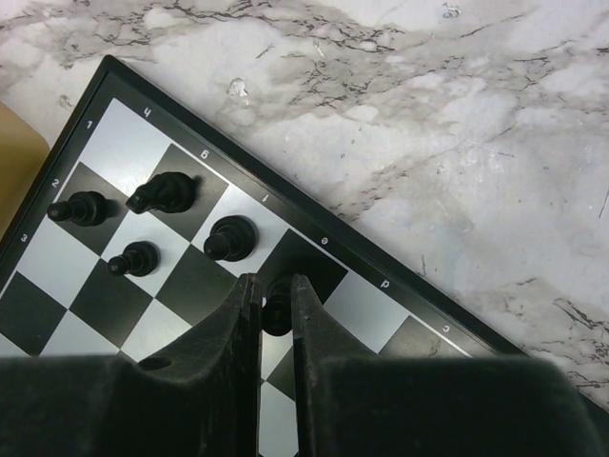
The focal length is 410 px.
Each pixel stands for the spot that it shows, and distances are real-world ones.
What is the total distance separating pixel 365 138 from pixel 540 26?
0.085m

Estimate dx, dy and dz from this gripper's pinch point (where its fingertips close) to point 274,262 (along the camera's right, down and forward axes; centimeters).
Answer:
(-0.3, -0.5, 3.0)

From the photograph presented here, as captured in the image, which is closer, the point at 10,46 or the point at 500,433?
the point at 500,433

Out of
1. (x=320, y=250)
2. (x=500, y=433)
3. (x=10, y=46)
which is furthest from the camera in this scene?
(x=10, y=46)

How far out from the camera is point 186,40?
7.43 inches

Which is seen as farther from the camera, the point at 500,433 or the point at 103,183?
the point at 103,183

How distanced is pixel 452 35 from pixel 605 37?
6.1 cm

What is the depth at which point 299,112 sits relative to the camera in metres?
0.188

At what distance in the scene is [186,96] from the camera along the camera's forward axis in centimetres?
19.2

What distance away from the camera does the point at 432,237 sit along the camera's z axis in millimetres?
188

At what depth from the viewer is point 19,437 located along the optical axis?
0.095 ft

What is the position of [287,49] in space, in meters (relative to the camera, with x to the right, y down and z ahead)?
(-0.008, -0.080, 0.185)

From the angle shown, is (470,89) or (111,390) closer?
(111,390)

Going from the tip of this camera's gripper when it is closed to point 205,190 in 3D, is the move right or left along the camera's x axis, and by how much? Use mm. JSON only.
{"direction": "left", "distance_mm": 34}

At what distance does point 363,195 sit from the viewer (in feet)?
0.621

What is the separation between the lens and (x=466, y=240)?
187 mm

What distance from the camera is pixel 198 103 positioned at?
0.628 ft

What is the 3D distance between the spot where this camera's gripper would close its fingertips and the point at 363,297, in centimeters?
4.6

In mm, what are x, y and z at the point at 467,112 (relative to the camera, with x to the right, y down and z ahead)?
(71, -50, 181)

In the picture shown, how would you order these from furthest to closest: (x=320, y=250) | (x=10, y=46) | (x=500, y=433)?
1. (x=10, y=46)
2. (x=320, y=250)
3. (x=500, y=433)

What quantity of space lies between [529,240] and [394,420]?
0.593ft

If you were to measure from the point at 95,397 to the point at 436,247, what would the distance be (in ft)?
0.574

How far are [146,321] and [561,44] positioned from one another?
0.218 m

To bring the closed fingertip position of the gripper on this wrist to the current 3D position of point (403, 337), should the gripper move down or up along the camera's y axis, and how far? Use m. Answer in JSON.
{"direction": "down", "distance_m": 0.027}

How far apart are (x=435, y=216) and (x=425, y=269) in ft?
0.081

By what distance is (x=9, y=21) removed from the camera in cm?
19.5

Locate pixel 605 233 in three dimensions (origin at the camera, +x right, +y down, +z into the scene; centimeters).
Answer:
(13.1, 0.2, 18.2)
